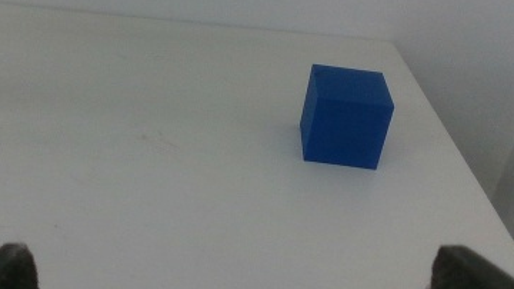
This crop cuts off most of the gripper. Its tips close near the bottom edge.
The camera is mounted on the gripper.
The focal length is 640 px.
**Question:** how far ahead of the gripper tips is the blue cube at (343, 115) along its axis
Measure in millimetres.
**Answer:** 305 millimetres.

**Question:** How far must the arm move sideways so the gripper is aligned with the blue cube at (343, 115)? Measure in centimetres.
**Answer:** Right 8.6 centimetres.

